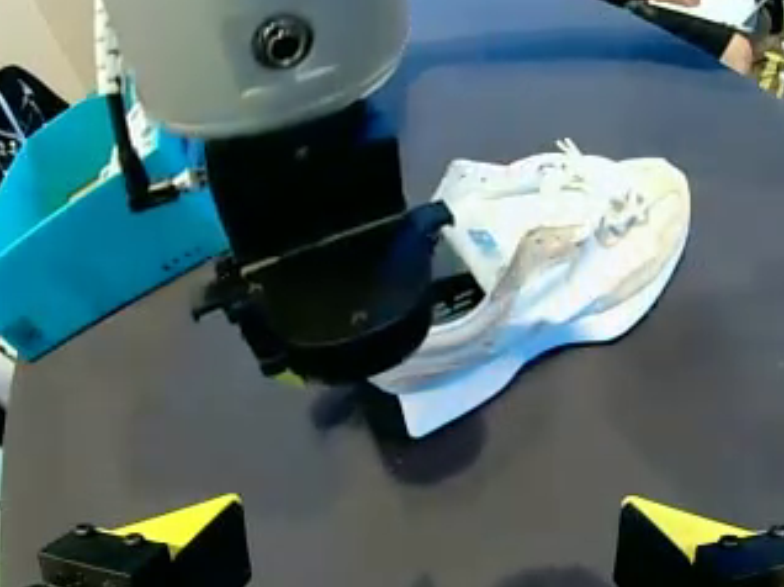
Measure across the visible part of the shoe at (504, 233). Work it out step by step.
Physical size ≈ 13.5 cm
Opposite edges: (468, 161), (561, 346)
Size in the image = √((561 − 468)² + (346 − 161)²) = 207 px
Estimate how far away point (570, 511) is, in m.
0.29
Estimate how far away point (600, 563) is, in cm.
26.6
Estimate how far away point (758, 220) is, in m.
0.39
